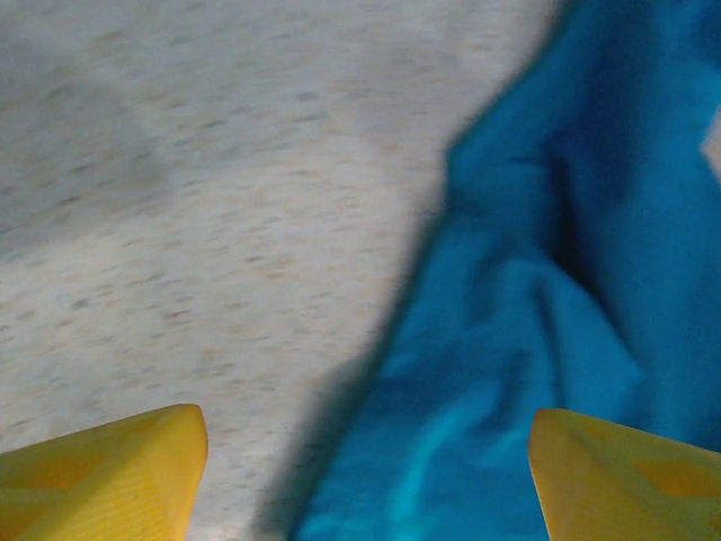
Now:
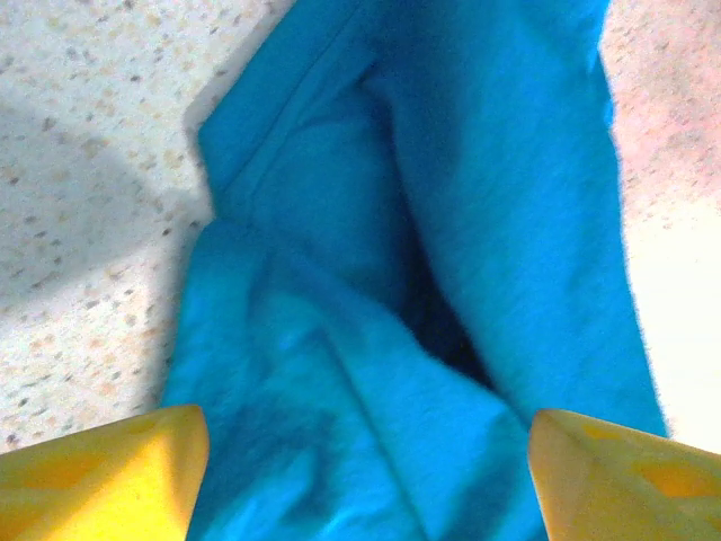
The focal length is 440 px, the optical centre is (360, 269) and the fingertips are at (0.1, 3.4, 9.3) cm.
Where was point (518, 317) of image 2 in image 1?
[658, 315]
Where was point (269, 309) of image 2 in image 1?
[496, 274]
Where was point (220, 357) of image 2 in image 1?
[443, 305]
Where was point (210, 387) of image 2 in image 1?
[430, 325]
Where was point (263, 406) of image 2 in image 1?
[468, 345]
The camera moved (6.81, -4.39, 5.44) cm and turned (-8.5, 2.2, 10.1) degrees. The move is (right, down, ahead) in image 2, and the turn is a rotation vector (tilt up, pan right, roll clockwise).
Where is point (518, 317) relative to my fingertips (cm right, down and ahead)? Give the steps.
Match in image 1: (658, 315)
Lens distortion: small
Corrected for the turn = (658, 315) rotated by (8.5, -2.2, -10.1) degrees = (633, 199)
Parallax in y = 199 - 317 = -118 px
Pixels from centre = 199 - 269 = -70 px
Depth = (focal length × move down - pixels from centre × move ahead) / parallax = (440 × (-4.39) - (-70) × 5.44) / (-118) = (-1931.6 - (-380.8)) / (-118) = -1550.8 / (-118) = 13.1 cm
Right of the camera = (x - centre x) × depth / focal length = (518 - 360) × 13.1 / 440 = 4.7 cm
Down from the camera = (y - centre y) × depth / focal length = (317 - 269) × 13.1 / 440 = 1.4 cm
Offset = (right, down, depth) - fingertips = (4.7, 1.4, 13.1) - (0.1, 3.4, 9.3) = (4.6, -2.0, 3.8) cm
Between the fingers? no
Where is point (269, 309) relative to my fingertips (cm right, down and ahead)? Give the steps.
Match in image 1: (496, 274)
Lens distortion: small
Corrected for the turn = (496, 274) rotated by (8.5, -2.2, -10.1) degrees = (472, 186)
Parallax in x = 472 - 269 = 203 px
Pixels from centre = 472 - 360 = 112 px
Depth = (focal length × move right - pixels from centre × move ahead) / parallax = (440 × 6.81 - 112 × 5.44) / 203 = (2996.4 - 609.28) / 203 = 2387.12 / 203 = 11.8 cm
Right of the camera = (x - centre x) × depth / focal length = (269 - 360) × 11.8 / 440 = -2.4 cm
Down from the camera = (y - centre y) × depth / focal length = (309 - 269) × 11.8 / 440 = 1.1 cm
Offset = (right, down, depth) - fingertips = (-2.4, 1.1, 11.8) - (0.1, 3.4, 9.3) = (-2.5, -2.3, 2.5) cm
Between the fingers? no
